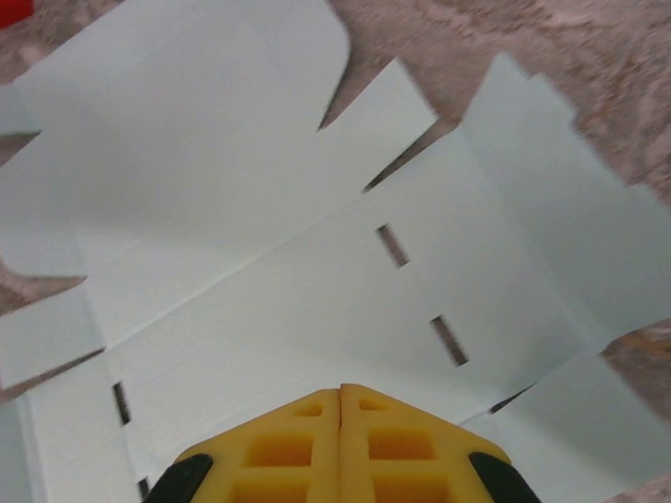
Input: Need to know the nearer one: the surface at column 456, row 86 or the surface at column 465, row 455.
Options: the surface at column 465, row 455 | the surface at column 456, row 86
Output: the surface at column 465, row 455
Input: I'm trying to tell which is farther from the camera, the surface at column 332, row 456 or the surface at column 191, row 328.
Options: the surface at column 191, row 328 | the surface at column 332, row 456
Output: the surface at column 191, row 328
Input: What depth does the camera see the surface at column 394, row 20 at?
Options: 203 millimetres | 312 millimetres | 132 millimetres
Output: 203 millimetres
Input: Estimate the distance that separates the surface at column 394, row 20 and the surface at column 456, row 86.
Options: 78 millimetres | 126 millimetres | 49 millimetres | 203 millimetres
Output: 49 millimetres
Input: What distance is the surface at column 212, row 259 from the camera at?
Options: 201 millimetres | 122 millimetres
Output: 201 millimetres
